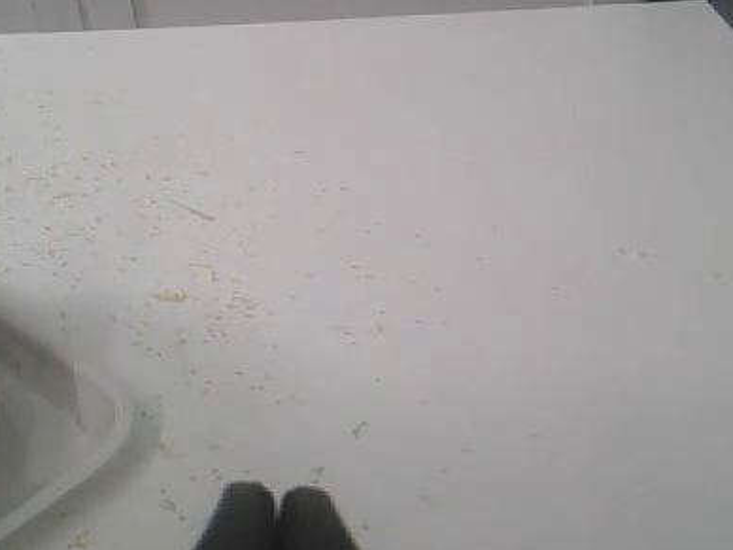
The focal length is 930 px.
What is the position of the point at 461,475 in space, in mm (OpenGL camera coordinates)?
(33, -69, -324)

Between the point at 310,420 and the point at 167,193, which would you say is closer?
the point at 310,420

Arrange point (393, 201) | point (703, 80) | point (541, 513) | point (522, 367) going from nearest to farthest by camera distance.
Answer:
point (541, 513)
point (522, 367)
point (393, 201)
point (703, 80)

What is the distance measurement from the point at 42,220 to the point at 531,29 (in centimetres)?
36.6

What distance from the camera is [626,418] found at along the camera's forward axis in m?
0.348

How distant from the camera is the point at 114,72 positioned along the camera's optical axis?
614mm

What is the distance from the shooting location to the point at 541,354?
0.377m

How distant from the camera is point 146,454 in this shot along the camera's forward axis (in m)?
0.329

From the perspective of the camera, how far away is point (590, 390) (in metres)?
0.360

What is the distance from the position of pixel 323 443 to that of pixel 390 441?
0.94 inches

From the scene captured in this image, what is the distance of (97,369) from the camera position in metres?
0.368

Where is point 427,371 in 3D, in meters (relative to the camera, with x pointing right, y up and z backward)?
(0.024, -0.038, -0.369)

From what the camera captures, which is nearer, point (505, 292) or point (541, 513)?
point (541, 513)

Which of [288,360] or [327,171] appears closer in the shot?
[288,360]

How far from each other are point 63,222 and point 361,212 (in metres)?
0.151

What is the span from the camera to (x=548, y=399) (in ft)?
1.168

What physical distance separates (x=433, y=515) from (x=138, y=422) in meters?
0.115

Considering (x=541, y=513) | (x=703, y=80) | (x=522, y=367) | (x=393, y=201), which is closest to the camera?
(x=541, y=513)

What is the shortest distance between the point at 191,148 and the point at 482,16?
0.264 meters

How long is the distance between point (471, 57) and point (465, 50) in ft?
0.048

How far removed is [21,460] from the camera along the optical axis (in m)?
0.324

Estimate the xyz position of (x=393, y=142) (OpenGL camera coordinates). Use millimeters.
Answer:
(15, 74, -528)

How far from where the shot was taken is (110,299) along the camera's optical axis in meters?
0.408
